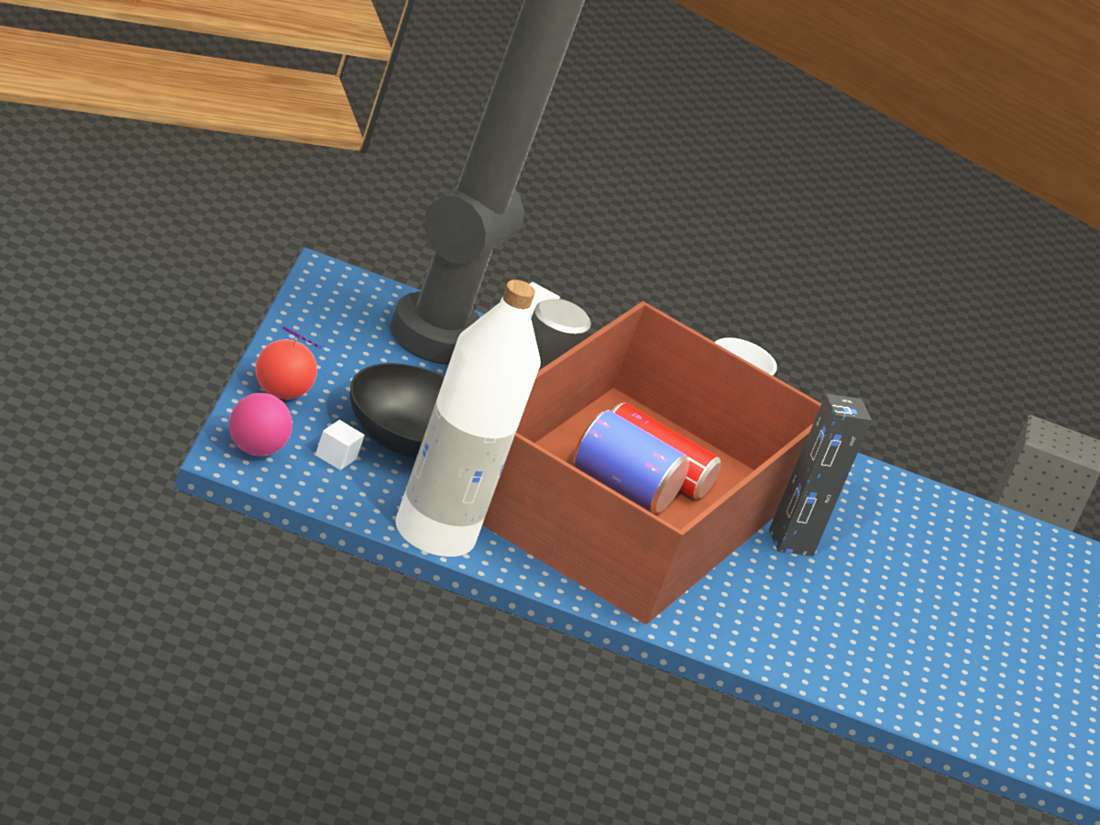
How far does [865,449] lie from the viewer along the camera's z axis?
5.34 metres

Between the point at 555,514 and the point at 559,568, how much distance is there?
6.2cm

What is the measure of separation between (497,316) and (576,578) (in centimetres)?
32.4

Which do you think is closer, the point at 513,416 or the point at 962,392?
the point at 513,416

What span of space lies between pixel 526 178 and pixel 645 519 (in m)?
2.34

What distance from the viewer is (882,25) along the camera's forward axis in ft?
20.82

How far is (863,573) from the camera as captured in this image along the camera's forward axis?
3.73 metres

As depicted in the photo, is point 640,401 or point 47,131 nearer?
point 640,401

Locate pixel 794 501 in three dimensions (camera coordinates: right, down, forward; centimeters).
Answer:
(26.9, 9.8, 369.0)

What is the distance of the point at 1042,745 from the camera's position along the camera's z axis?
11.674ft

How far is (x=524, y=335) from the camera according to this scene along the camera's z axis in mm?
3394

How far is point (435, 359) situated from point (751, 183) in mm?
2255

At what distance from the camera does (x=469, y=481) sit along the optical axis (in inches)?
136.23

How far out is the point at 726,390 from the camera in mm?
3819

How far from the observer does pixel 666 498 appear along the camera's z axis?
12.098 ft

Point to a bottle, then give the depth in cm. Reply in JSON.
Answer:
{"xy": [471, 428], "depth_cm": 342.5}

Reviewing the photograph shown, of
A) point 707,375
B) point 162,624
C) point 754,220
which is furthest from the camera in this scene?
point 754,220

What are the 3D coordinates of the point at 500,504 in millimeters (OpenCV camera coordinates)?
(-53, 98, 3560)

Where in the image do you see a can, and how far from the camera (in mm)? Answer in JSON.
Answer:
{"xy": [631, 461], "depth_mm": 3662}
